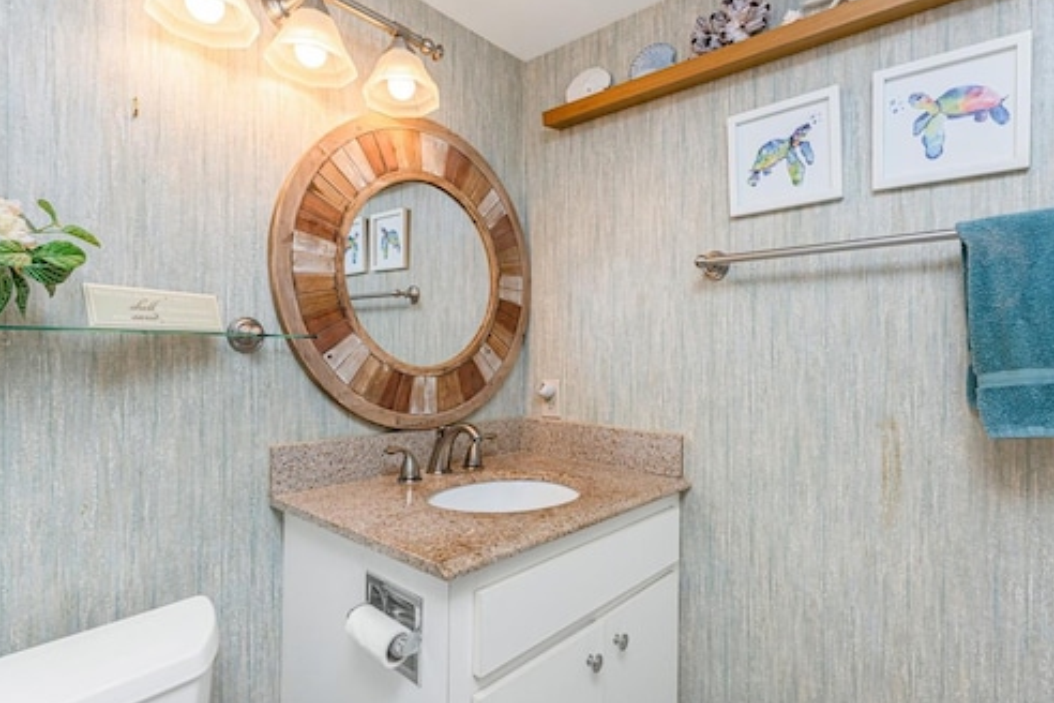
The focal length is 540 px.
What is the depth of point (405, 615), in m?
0.941
